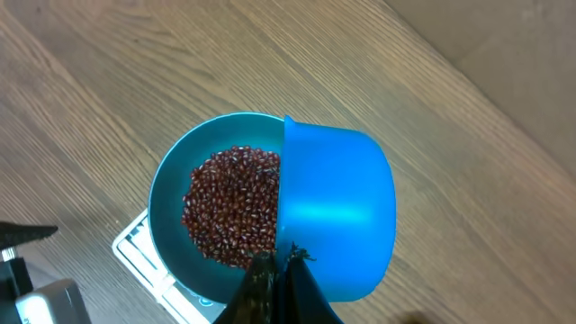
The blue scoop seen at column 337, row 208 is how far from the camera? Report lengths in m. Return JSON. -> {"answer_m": 0.096}
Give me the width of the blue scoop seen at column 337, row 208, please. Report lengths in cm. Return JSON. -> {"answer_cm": 4.0}
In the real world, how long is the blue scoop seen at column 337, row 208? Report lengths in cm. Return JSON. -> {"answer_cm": 6.6}
